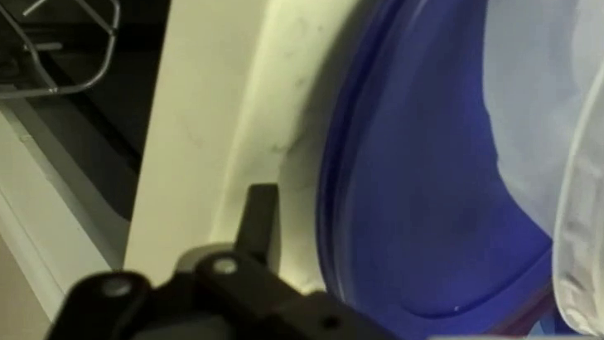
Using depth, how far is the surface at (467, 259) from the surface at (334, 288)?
6.8 centimeters.
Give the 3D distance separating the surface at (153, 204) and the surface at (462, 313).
13.0 centimeters.
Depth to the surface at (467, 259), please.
22.4 centimeters.
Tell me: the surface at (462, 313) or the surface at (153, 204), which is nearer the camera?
The surface at (153, 204).
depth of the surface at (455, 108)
17.1 centimeters.
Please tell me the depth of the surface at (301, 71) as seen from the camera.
15.1 centimeters.
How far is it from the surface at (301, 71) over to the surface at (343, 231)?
4.7 centimeters.
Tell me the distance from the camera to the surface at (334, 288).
18.0 centimeters.
